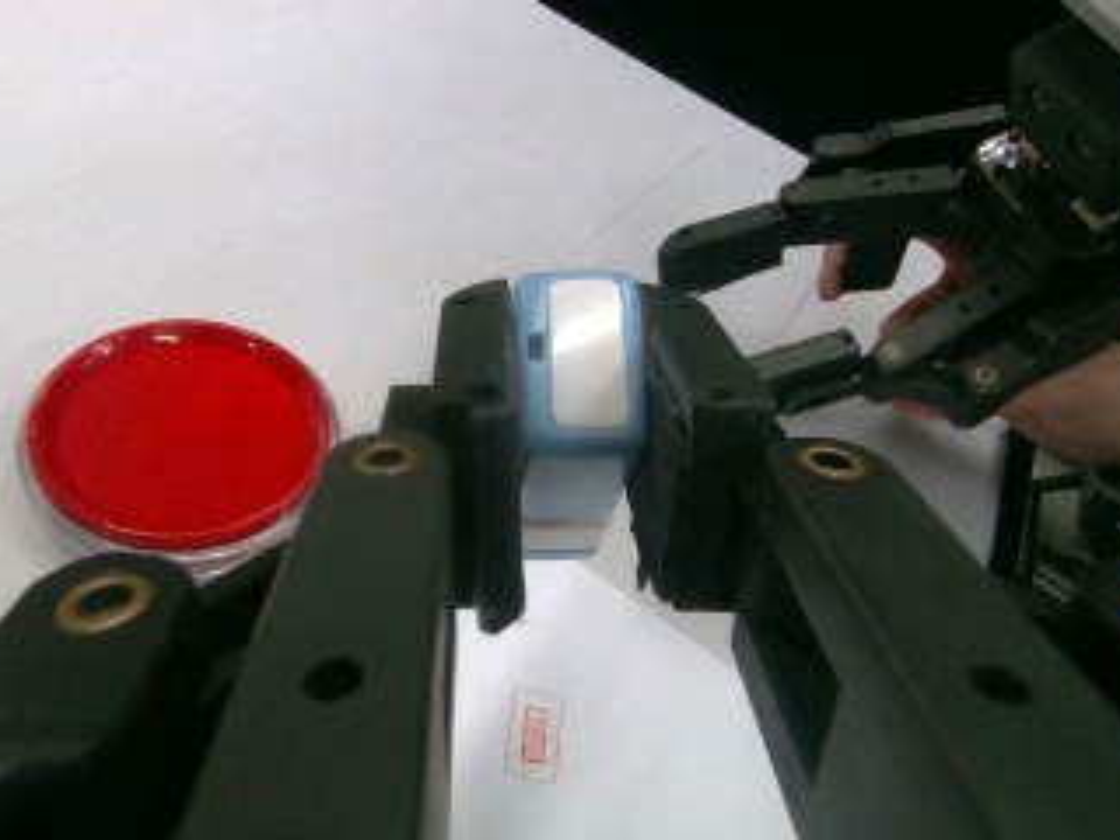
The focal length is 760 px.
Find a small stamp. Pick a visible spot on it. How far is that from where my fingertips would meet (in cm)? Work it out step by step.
Where the fingertips would meet: pixel (548, 387), depth ≈ 10.8 cm
Small stamp: pixel (533, 747), depth ≈ 19.0 cm
Ahead = object depth − fingertip depth = 19.0 − 10.8 = 8.2 cm
Right of the fingertips ≈ 0.0 cm
Down from the fingertips ≈ 8.6 cm
Total distance = √(ahead² + right² + down²) = √(8.2² + 0.0² + 8.6²) = 11.9 cm
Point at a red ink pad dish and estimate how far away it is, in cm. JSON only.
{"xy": [176, 439], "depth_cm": 20.0}
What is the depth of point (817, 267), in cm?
37.9
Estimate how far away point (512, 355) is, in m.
0.097
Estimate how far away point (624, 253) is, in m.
0.340
